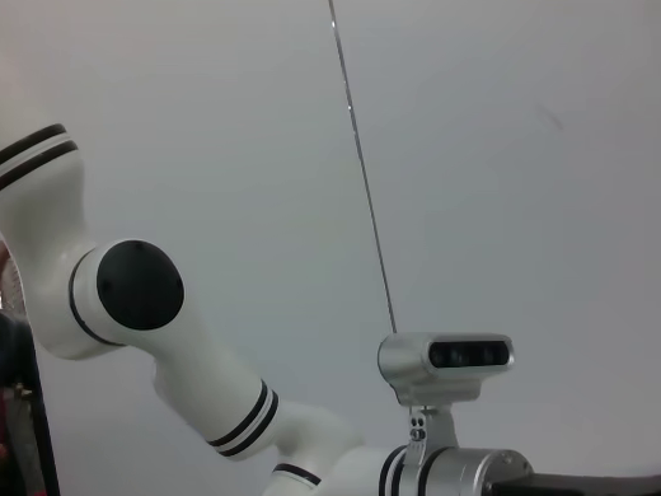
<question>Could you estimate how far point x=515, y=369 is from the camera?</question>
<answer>88.2 centimeters, roughly.</answer>
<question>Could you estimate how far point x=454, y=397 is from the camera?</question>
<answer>52.3 centimeters, roughly.</answer>
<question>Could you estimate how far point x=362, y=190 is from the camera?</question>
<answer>87.1 centimeters, roughly.</answer>
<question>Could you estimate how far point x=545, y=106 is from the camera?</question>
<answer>89.8 centimeters, roughly.</answer>
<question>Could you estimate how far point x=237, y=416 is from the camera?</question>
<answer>55.3 centimeters, roughly.</answer>
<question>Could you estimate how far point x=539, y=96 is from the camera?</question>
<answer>89.7 centimeters, roughly.</answer>
